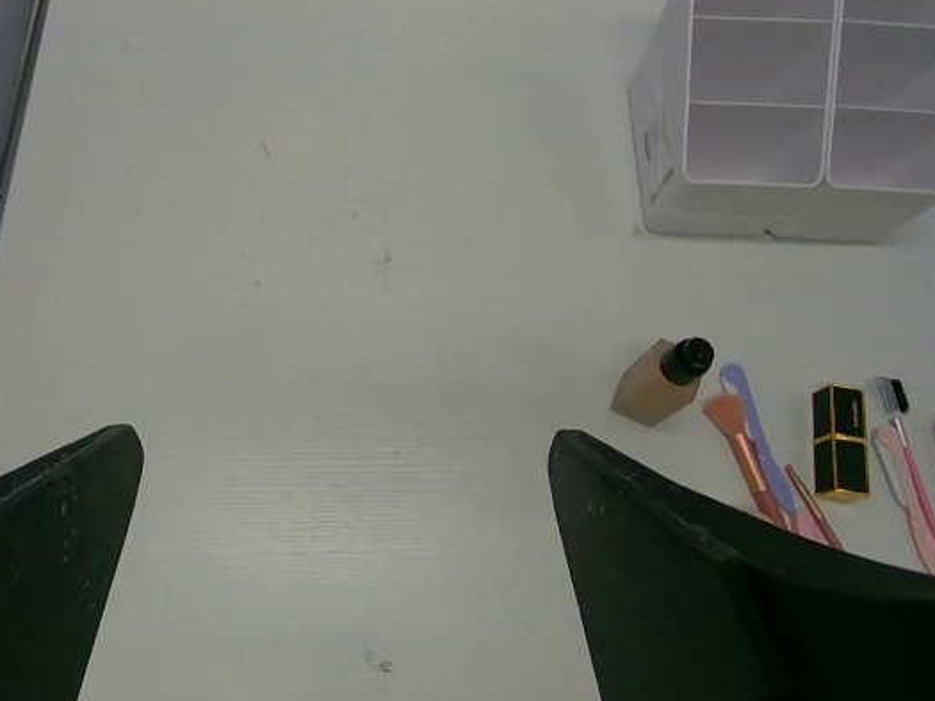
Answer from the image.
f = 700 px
### How far are you from the bottle at 659,381? Measure from the fingertips. Give it in cm.
31.4 cm

